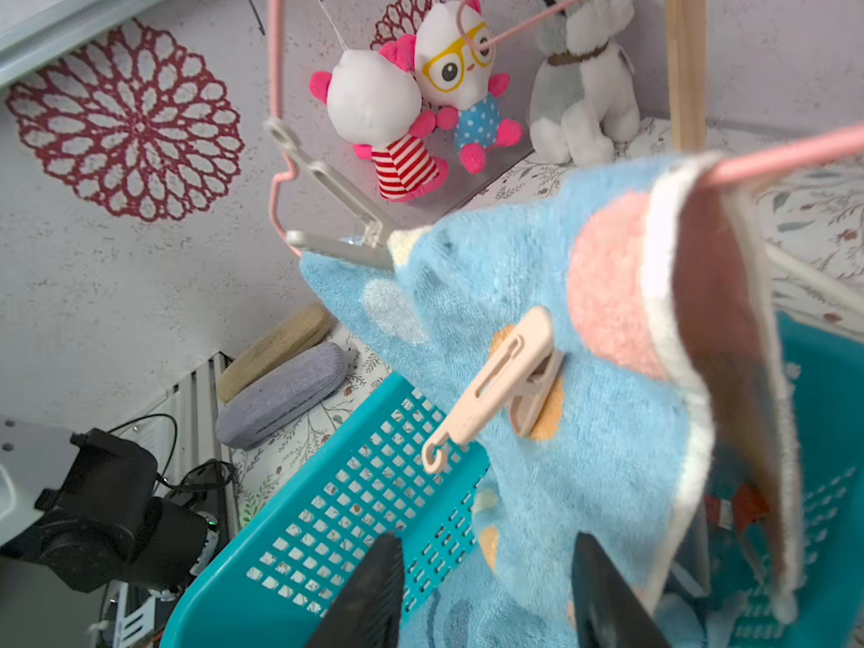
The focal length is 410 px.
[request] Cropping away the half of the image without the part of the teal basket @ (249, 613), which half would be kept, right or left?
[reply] Left.
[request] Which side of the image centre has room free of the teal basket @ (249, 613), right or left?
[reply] Right.
